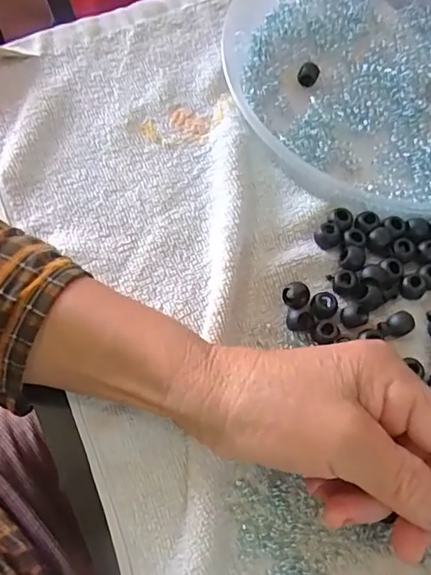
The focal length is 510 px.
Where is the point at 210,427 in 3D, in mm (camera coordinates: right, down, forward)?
(-2, 58, 208)

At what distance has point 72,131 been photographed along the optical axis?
0.345 meters

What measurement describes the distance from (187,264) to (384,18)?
0.252 meters

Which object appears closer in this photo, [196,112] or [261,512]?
[261,512]

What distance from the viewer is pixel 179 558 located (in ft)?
0.760

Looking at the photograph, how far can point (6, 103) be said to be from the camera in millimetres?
354

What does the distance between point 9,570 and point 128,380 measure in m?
0.195

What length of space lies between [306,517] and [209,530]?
5.0 centimetres

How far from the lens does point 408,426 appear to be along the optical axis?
19.9 centimetres

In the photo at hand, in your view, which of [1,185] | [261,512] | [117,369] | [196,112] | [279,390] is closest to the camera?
[279,390]

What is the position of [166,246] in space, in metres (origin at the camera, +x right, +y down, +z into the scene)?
(-0.029, -0.024, 0.312)

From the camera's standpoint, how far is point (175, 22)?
39.1 centimetres

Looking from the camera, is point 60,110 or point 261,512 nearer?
point 261,512

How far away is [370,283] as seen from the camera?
29.2 centimetres

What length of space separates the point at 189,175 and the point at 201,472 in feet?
0.610

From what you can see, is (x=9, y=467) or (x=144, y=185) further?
(x=9, y=467)

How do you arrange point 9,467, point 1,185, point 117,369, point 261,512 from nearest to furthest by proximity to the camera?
point 117,369 < point 261,512 < point 1,185 < point 9,467

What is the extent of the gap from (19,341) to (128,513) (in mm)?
101

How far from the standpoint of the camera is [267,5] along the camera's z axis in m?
0.387

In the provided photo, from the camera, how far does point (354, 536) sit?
245mm

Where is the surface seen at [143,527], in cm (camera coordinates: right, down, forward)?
(-3.5, 11.9, 24.7)

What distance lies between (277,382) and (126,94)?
0.817 feet

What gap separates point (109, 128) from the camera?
0.346 metres
